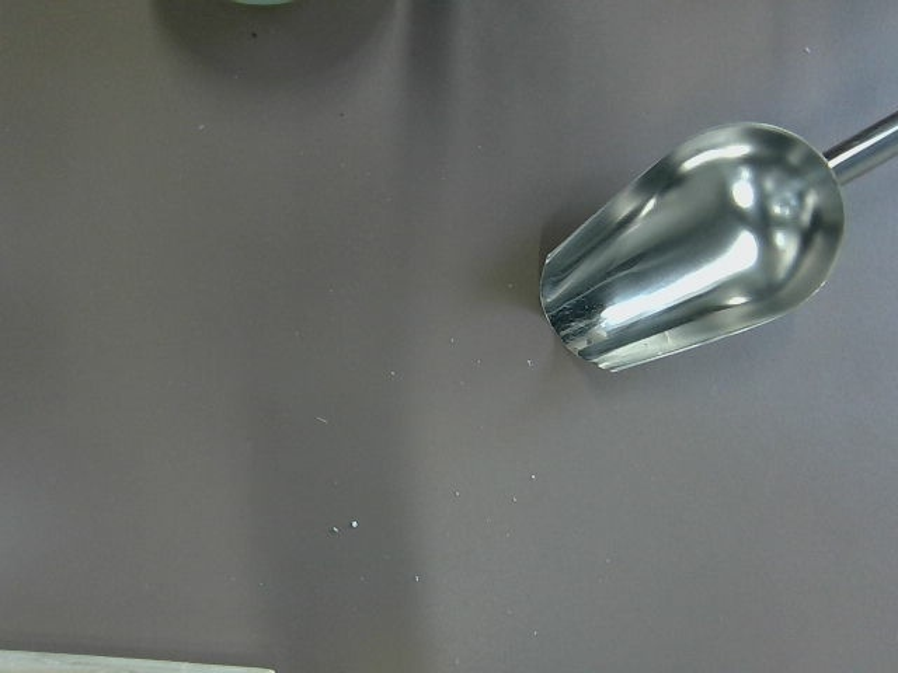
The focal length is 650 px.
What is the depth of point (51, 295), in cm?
36.1
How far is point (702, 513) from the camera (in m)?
0.352
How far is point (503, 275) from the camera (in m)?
0.353
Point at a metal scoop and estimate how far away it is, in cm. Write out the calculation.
Location: (702, 246)
Endpoints: (693, 139), (761, 324)
Span in the image = √((761 − 693)² + (324 − 139)²) = 197 px
Physical span ≈ 9.8 cm
Distance = focal length × physical span / span in the image = 650 × 9.8 / 197 = 32.3 cm
